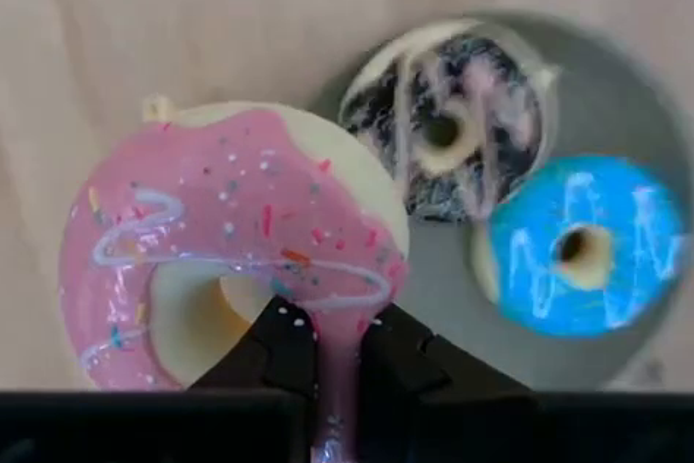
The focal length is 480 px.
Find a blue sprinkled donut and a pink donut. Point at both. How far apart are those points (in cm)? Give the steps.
Blue sprinkled donut: at (576, 251), depth ≈ 21.0 cm
Pink donut: at (211, 194), depth ≈ 8.4 cm
Gap in the image plane ≈ 14.7 cm
Depth gap = 21.0 − 8.4 = 12.6 cm
Total distance = √(gap in the image plane² + depth gap²) = √(14.7² + 12.6²) = 19.4 cm
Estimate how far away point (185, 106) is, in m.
0.22
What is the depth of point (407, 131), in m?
0.20
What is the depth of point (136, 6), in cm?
21.3
